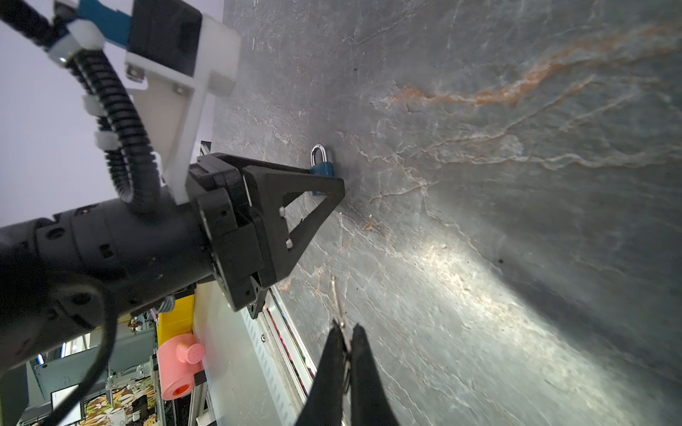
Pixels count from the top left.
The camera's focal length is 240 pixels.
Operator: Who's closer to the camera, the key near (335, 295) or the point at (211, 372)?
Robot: The key near (335, 295)
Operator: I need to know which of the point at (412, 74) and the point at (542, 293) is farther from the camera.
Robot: The point at (412, 74)
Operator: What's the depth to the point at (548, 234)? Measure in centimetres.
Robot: 10.3 cm
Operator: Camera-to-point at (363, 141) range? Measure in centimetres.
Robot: 18.1 cm
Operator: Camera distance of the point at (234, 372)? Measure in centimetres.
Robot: 44.9 cm
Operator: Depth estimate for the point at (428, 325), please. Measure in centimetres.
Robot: 14.7 cm
